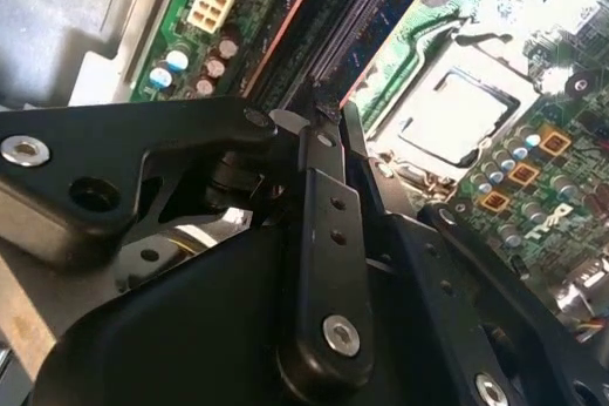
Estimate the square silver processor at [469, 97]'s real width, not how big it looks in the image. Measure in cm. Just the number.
5.4

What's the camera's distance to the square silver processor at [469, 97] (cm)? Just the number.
18.4

